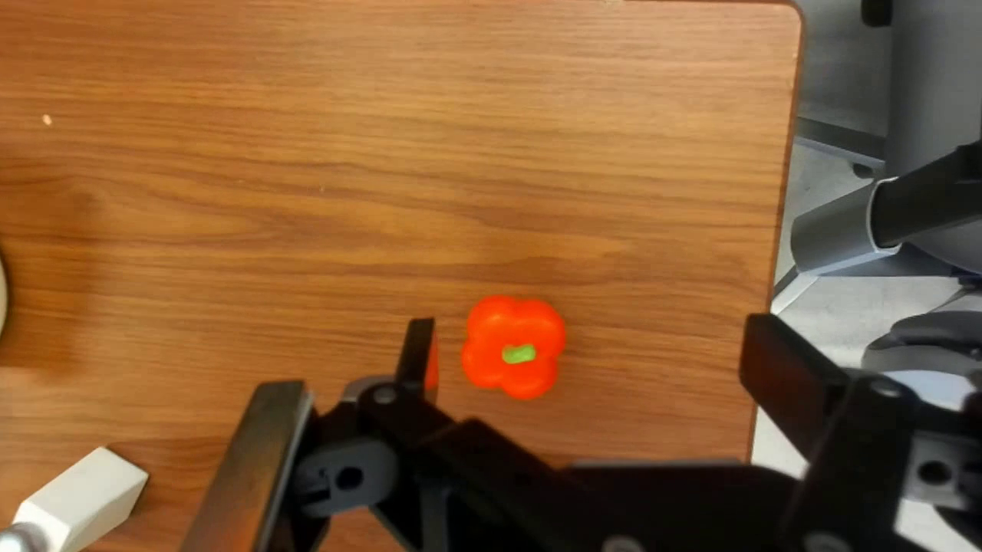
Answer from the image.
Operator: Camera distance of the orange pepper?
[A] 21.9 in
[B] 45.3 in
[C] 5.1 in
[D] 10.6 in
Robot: D
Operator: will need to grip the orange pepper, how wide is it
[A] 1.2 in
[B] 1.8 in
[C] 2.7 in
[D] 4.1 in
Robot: B
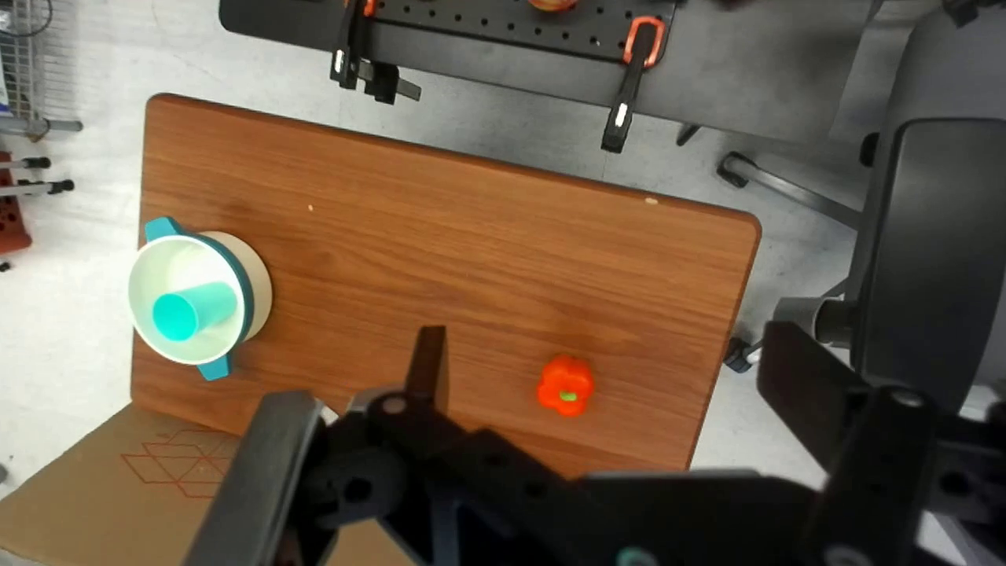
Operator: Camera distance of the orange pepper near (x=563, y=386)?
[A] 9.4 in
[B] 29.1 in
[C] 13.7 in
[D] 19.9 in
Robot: D
